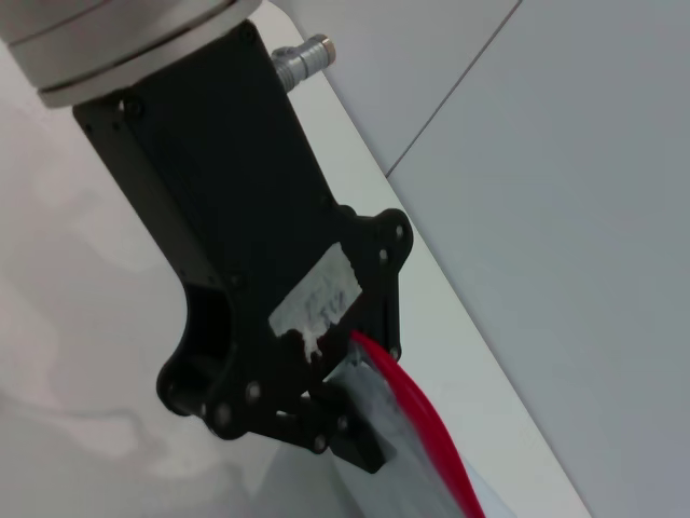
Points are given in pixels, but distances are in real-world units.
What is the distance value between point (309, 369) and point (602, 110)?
30.9 cm

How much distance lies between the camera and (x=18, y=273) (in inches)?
13.66

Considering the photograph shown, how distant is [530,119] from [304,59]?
319 millimetres

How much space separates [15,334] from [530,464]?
0.32m

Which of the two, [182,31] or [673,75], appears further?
[673,75]

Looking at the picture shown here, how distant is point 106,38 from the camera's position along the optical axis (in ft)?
0.43

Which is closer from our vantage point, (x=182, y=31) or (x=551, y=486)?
(x=182, y=31)

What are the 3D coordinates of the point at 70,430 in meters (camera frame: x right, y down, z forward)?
(-0.132, 0.079, 0.308)

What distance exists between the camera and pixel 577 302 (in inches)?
17.08

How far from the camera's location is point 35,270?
0.35 metres

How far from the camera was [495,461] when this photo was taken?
16.46 inches

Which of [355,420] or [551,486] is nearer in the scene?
[355,420]

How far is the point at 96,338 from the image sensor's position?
345 millimetres

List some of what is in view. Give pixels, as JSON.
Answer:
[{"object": "zipper", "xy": [426, 433]}]

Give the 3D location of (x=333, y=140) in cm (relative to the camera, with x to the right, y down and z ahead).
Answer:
(-1.7, -10.7, 58.5)

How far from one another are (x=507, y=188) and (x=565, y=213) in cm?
5.3

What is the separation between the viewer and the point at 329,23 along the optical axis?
0.66 metres

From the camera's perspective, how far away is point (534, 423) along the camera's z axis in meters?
0.46
